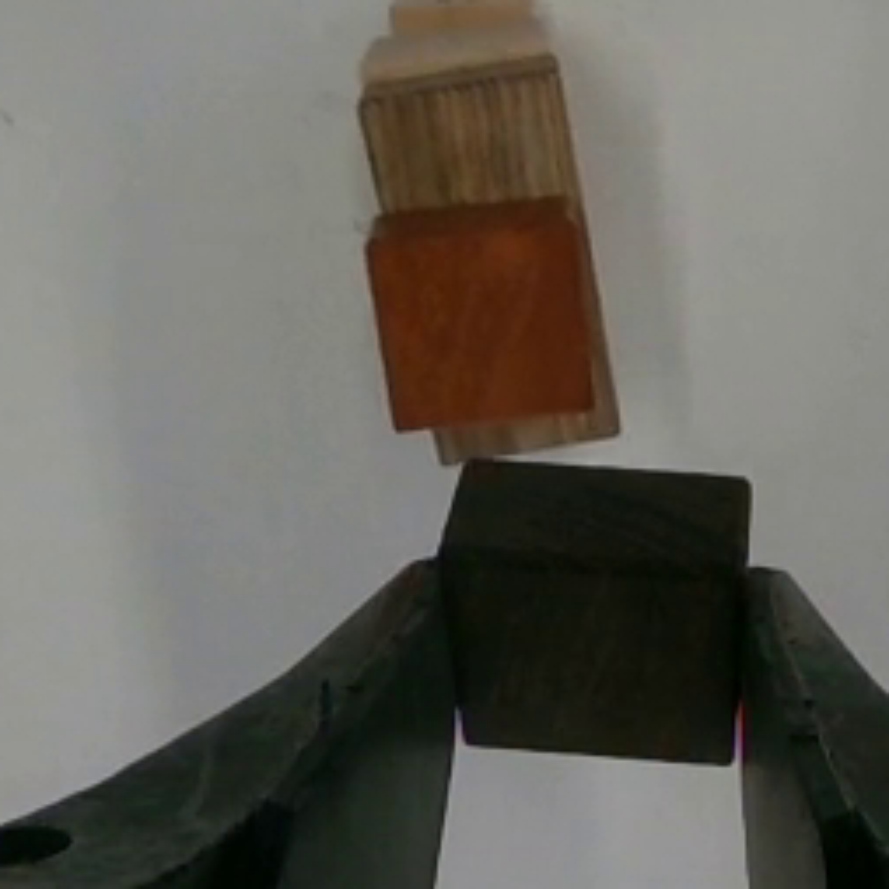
If a grasp were aimed at the exact centre of this view, on which side of the dark brown block at (593, 582) would the gripper close, right or left?
left
Subtracting the camera distance of the reddish-brown cube at (474, 285) from that of the dark brown block at (593, 582), is the result negative or positive?
negative
Which thirds line would the dark brown block at (593, 582) have to cross the centre of the frame to reach: right or left?
left
With fake shallow focus locked on the nearest part of the scene, which of the reddish-brown cube at (474, 285) or the dark brown block at (593, 582) would look softer?
the reddish-brown cube
